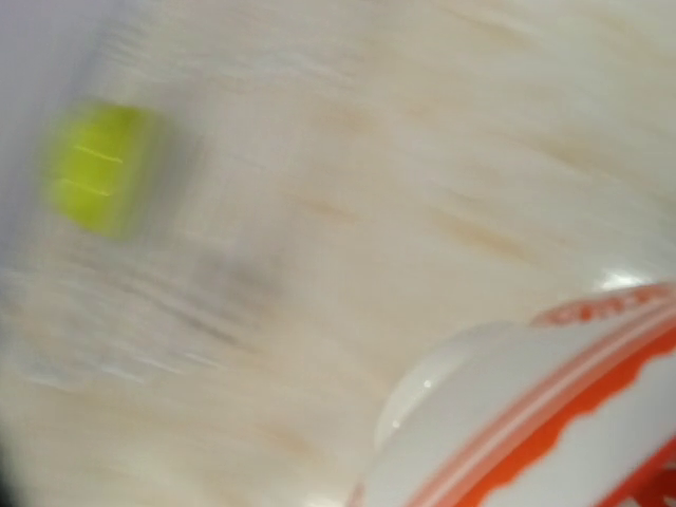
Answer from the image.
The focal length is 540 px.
ok so the point at [121, 455] and the point at [436, 50], which one is further away from the camera in this shot
Format: JSON
=> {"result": "point at [121, 455]"}
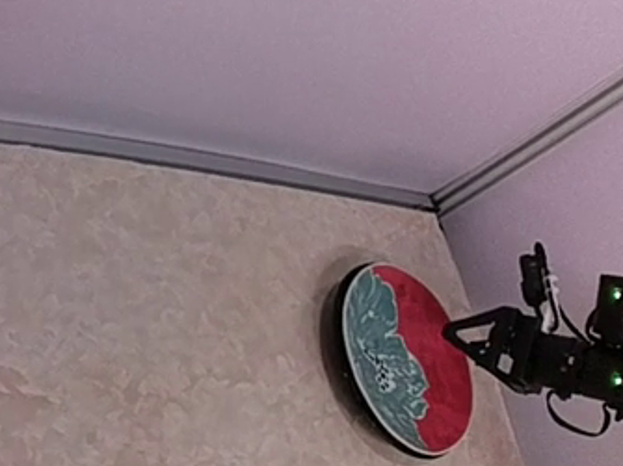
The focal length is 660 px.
ok so the point at [304, 401] and the point at [423, 104], which one is further away from the camera in this shot
Format: JSON
=> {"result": "point at [423, 104]"}
